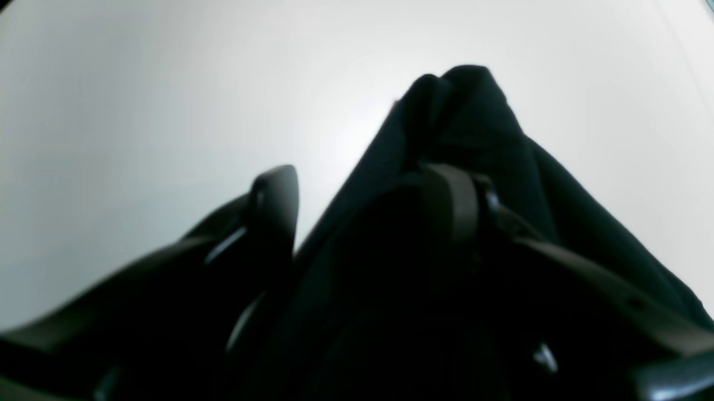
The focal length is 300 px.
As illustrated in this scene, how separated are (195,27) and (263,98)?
1.84 inches

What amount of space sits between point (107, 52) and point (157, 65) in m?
0.019

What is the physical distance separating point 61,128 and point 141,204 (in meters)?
0.042

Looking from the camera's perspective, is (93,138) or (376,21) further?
(376,21)

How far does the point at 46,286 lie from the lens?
4.01 inches

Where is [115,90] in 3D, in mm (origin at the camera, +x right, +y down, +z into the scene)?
(-102, -47, 124)

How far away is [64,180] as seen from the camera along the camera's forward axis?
0.364ft

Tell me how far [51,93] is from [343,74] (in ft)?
0.403

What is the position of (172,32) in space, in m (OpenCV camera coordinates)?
(-0.087, -0.078, 0.137)

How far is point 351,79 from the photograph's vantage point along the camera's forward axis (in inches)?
6.31

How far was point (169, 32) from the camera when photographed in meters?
0.136

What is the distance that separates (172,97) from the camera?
5.10 inches

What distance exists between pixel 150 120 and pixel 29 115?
0.041 meters

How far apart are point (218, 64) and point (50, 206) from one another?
86 mm

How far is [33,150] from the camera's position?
110 mm

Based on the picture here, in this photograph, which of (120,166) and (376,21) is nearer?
(120,166)

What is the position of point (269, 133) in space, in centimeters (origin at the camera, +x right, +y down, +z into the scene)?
(-4.3, -3.2, 13.9)

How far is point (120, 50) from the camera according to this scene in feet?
0.420

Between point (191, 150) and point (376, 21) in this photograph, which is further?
point (376, 21)

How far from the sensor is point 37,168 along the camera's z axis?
10.9 cm

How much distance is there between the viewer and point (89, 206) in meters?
0.112
